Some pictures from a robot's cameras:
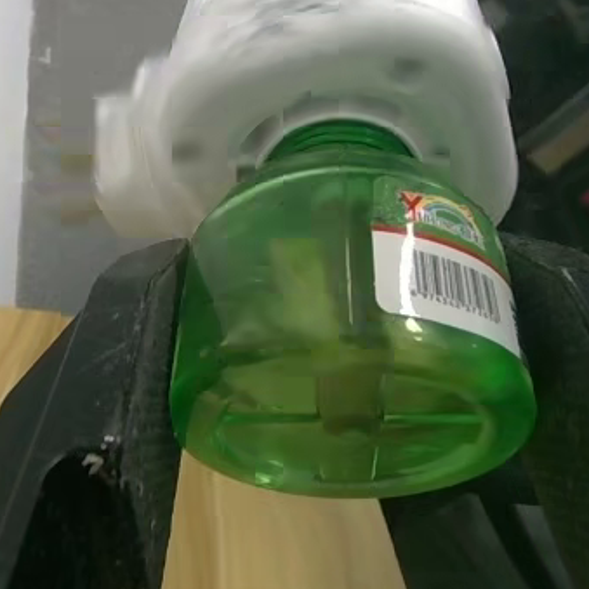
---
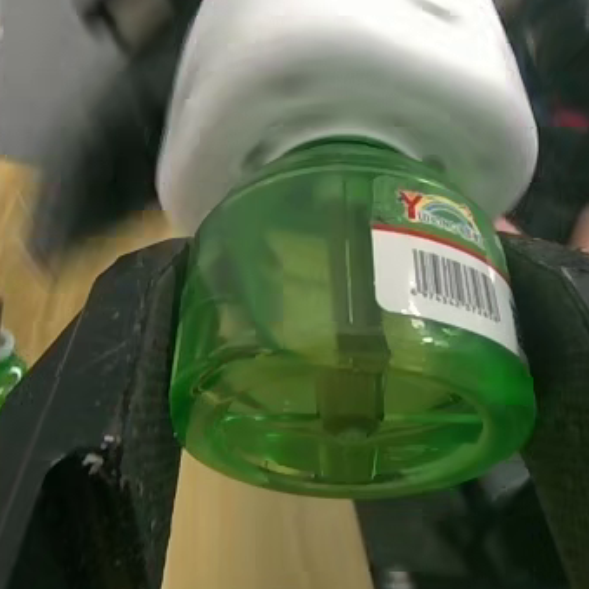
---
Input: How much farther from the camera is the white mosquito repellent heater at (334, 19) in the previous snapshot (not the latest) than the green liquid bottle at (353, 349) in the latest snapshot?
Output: 2.9 cm
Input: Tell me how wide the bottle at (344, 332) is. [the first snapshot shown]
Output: 3.8 cm
